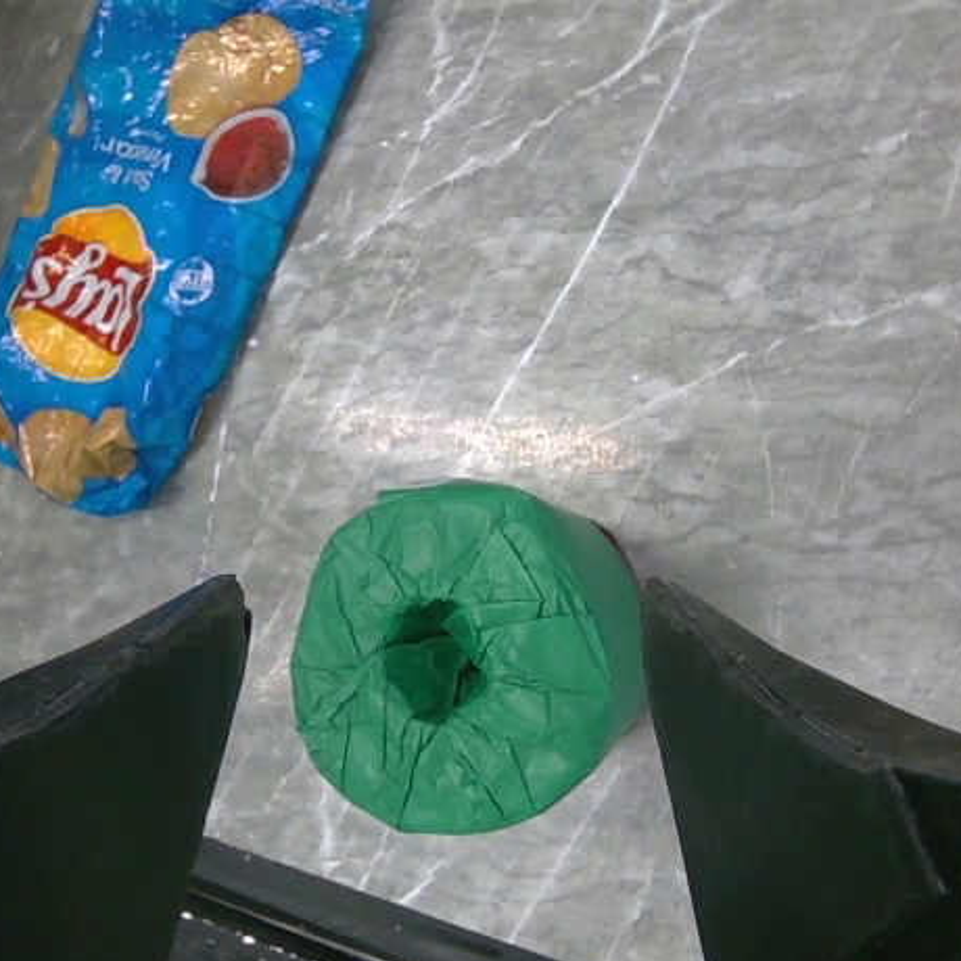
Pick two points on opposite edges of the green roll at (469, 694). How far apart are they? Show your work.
True size ~ 10.8 cm
Edge pixels: (469, 483), (469, 832)
Apparent size = 832 - 483 = 349 px
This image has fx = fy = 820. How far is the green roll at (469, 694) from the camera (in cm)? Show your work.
Depth = focal length * true size / apparent size = 820 * 10.8 / 349 = 25.4 cm
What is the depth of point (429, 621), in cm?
27.1
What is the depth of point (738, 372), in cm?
34.0
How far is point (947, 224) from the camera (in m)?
0.316
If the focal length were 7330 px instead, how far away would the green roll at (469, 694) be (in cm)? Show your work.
Depth = focal length * true size / apparent size = 7330 * 10.8 / 349 = 226.8 cm
